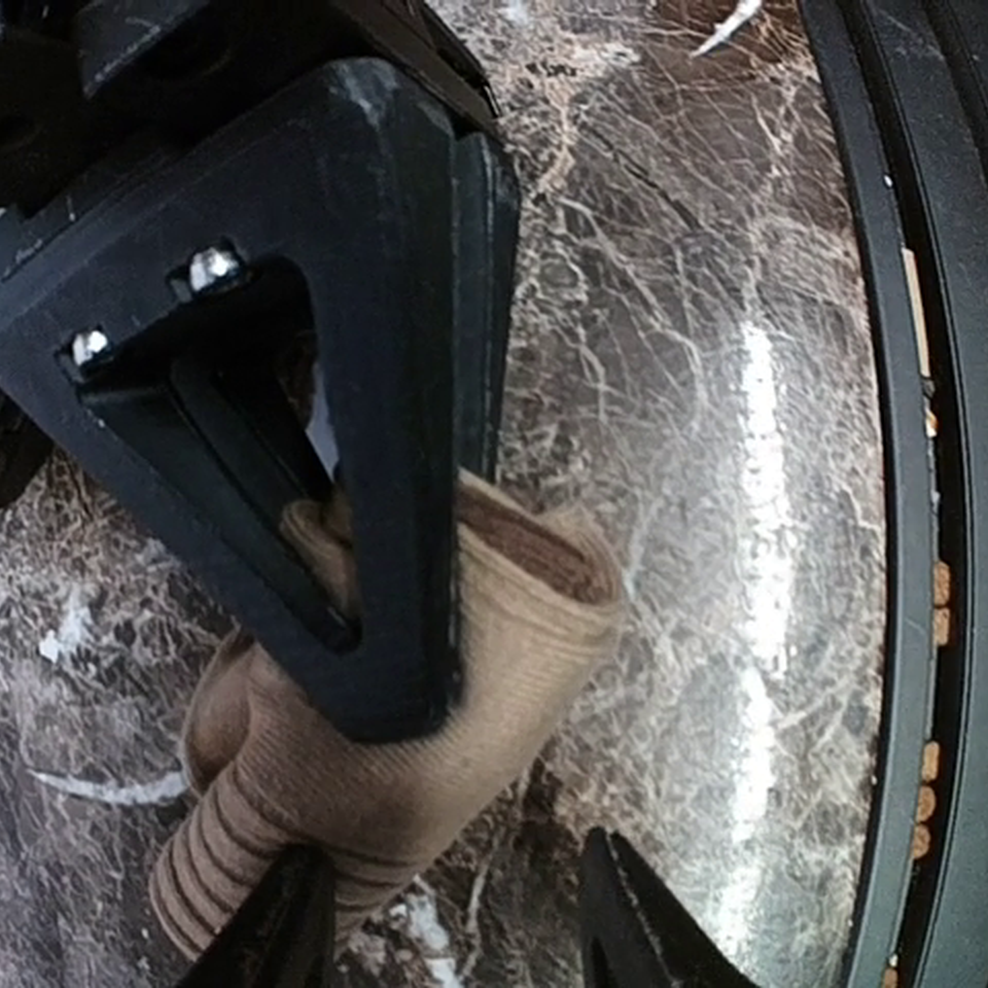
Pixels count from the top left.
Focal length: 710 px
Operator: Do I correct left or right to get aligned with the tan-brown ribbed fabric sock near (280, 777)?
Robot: left
